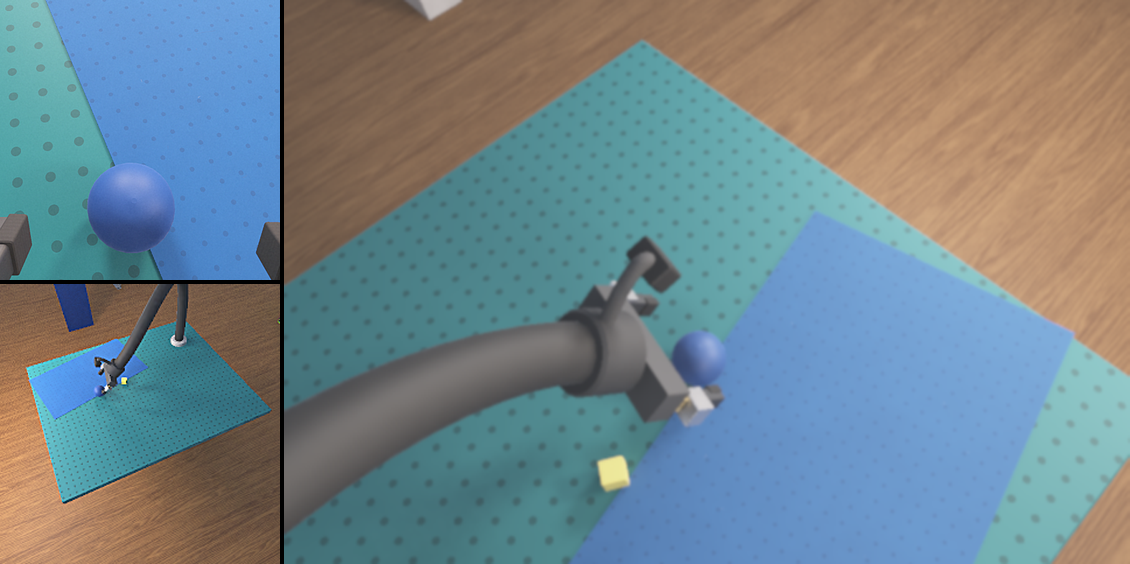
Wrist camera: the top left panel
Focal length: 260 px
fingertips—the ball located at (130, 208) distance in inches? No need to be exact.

approximately 1in

